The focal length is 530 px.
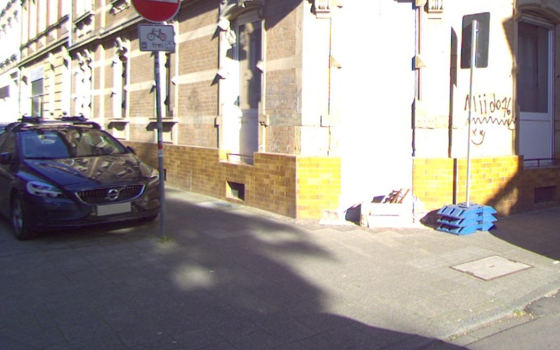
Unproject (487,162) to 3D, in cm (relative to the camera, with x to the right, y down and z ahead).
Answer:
(318, -17, 783)

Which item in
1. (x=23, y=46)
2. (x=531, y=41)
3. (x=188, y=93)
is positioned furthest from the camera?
(x=23, y=46)

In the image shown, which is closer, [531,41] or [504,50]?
[504,50]

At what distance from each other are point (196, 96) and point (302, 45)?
404 cm

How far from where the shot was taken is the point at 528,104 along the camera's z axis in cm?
928

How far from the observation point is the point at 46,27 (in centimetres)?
2485

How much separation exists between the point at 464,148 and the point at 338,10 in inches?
108

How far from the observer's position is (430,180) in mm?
7634

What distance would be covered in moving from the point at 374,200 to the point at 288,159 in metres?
1.47

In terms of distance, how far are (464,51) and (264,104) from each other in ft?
11.2

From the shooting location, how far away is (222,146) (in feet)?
34.2

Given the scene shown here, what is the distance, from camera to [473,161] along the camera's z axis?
25.1 ft

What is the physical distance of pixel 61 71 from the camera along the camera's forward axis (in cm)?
2289

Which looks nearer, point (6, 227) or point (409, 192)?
point (409, 192)

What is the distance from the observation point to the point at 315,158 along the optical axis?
797 cm

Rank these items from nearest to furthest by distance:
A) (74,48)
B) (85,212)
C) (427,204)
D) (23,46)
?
(85,212) → (427,204) → (74,48) → (23,46)

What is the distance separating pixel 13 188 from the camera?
25.1 ft

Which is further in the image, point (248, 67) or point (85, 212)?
point (248, 67)

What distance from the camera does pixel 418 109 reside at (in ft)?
25.1

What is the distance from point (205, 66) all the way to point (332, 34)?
395cm

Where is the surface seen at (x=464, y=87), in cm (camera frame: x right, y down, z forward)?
(275, -125, 761)

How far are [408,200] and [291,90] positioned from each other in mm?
2441

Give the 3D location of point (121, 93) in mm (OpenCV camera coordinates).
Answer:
(-4664, -2372, 16662)
